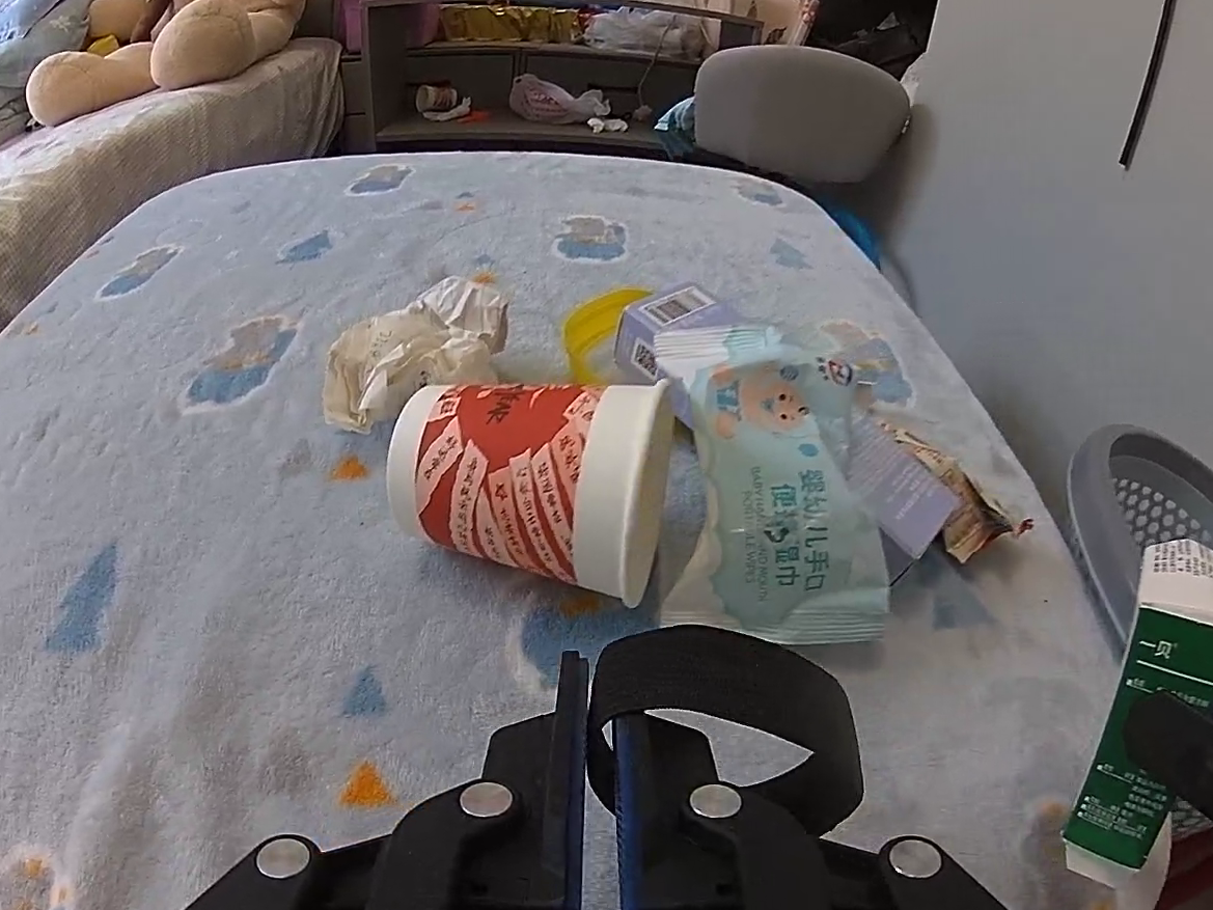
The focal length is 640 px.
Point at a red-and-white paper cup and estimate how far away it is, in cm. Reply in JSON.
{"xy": [547, 479], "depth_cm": 17.3}
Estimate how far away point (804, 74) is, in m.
0.715
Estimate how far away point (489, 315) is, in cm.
25.9
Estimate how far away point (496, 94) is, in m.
1.277
